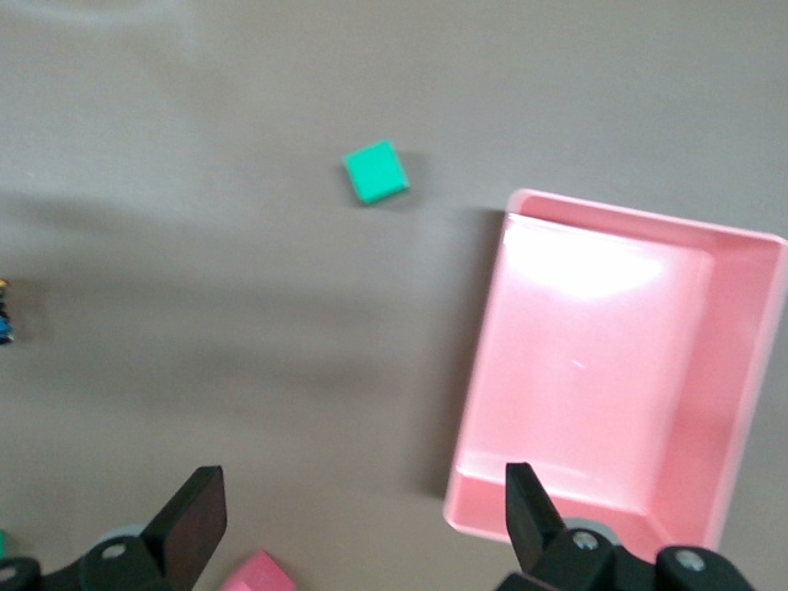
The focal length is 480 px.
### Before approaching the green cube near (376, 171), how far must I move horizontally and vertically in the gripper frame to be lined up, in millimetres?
7 millimetres left, 148 millimetres up

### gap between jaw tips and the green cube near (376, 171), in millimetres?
364 millimetres

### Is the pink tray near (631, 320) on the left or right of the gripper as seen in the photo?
right

